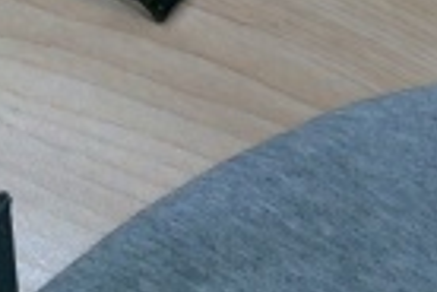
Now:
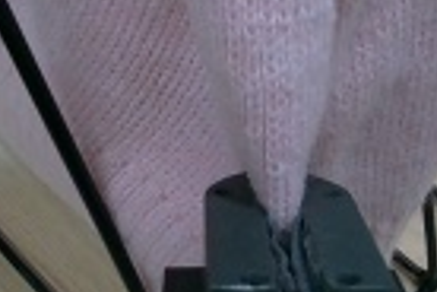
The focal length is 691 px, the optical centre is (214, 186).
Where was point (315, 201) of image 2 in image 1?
out of view
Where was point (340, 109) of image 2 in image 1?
out of view
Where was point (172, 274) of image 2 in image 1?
on the gripper
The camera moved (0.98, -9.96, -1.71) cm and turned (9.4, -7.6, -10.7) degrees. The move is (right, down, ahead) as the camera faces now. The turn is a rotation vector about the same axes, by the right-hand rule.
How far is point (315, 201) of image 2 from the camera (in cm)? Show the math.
Same point in image 1: out of view, so can't triangulate
Depth by eye ≈ 9.9 cm
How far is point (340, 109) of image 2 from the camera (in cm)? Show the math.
Same point in image 1: out of view, so can't triangulate
Depth by eye ≈ 10.6 cm
